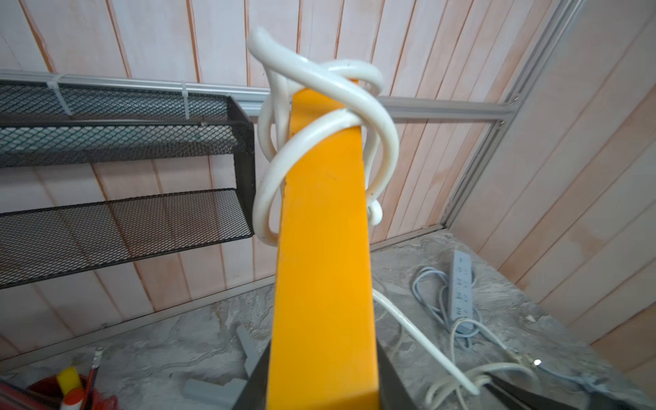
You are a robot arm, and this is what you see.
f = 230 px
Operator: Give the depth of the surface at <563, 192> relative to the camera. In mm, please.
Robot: 575
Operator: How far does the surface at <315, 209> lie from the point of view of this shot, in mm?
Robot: 78
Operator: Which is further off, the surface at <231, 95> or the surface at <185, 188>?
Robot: surface at <185, 188>
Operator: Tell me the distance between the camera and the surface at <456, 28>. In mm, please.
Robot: 443
